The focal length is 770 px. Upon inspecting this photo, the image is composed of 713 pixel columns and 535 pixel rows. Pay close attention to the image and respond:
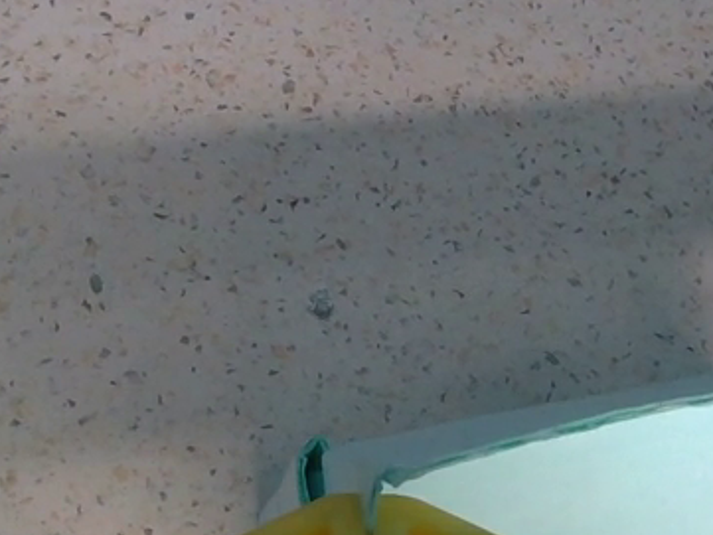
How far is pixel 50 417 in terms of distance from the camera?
0.671ft

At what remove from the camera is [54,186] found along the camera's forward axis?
8.73 inches

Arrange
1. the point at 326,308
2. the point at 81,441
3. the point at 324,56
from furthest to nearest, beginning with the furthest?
the point at 324,56
the point at 326,308
the point at 81,441

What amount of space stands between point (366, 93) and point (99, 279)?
0.10 metres

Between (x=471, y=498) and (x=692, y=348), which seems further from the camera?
(x=692, y=348)

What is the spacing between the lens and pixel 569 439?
116mm

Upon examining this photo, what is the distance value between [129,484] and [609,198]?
173 millimetres

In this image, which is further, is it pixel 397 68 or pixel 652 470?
pixel 397 68

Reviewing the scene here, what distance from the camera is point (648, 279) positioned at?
0.820ft

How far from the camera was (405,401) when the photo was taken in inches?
8.81

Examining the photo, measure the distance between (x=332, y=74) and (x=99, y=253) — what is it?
0.305 feet

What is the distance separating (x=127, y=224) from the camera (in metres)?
0.22

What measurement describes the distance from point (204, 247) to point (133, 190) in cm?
2.7

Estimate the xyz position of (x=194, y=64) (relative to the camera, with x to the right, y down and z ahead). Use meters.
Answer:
(-0.051, -0.064, 0.241)

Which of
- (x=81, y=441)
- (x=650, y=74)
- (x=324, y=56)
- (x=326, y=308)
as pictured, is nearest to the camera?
(x=81, y=441)

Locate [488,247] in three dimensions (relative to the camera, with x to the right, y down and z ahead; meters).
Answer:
(0.042, -0.006, 0.242)

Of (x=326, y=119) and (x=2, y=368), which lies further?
(x=326, y=119)

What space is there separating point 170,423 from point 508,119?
145 mm

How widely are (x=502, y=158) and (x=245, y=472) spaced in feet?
0.42

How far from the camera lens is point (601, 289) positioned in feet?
0.81

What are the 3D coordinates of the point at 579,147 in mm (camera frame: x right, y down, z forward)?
(76, -41, 259)

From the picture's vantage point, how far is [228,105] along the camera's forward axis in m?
0.24

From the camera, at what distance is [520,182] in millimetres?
251
